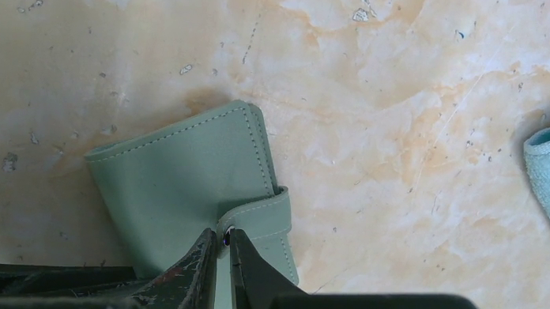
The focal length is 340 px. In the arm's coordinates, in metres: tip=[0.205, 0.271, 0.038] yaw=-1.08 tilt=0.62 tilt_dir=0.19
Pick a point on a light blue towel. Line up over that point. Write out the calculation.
Light blue towel: at (546, 145)
Spot straight below the gripper: (220, 226)
Error right in the image ≈ 0.187 m
Error up in the image ≈ 0.032 m
Image right, in the arm's axes = (cos(yaw), sin(yaw)) = (cos(-1.08), sin(-1.08)) = (0.471, -0.882)
Image up, in the arm's axes = (-sin(yaw), cos(yaw)) = (0.882, 0.471)
Move = error right × image right + error up × image up = 0.187 × (0.471, -0.882) + 0.032 × (0.882, 0.471) = (0.116, -0.150) m
New position = tip + move = (0.205, 0.271) + (0.116, -0.150) = (0.321, 0.121) m
Length of the move = √(0.116² + (-0.150)²) = 0.190 m
Already lined up (within 0.02 m)? 0.190 ≥ 0.02, so no
